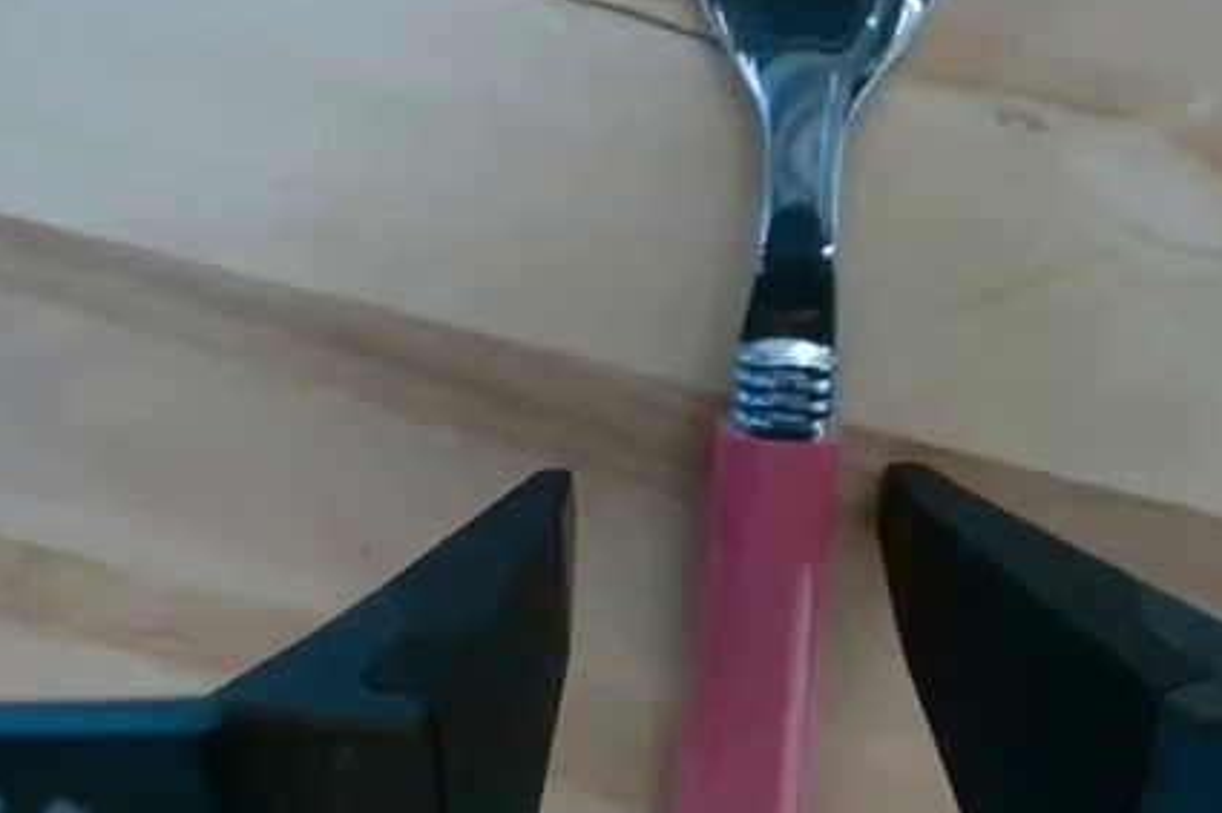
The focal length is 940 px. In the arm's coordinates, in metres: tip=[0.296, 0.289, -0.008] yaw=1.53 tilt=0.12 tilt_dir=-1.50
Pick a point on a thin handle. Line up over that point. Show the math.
Thin handle: pixel (746, 733)
Where the gripper would land: (742, 503)
Gap right in the picture ≈ 0.002 m
Gap up in the picture ≈ -0.027 m
Picture right, in the arm's axes = (cos(yaw), sin(yaw)) = (cos(1.53), sin(1.53)) = (0.041, 0.999)
Picture up, in the arm's axes = (-sin(yaw), cos(yaw)) = (-0.999, 0.041)
Move = gap right × picture right + gap up × picture up = 0.002 × (0.041, 0.999) + (-0.027) × (-0.999, 0.041) = (0.027, 0.001) m
New position = tip + move = (0.296, 0.289) + (0.027, 0.001) = (0.323, 0.290) m
Length of the move = √(0.027² + 0.001²) = 0.027 m
Lined up before moving (within 0.02 m)? 0.027 ≥ 0.02, so no
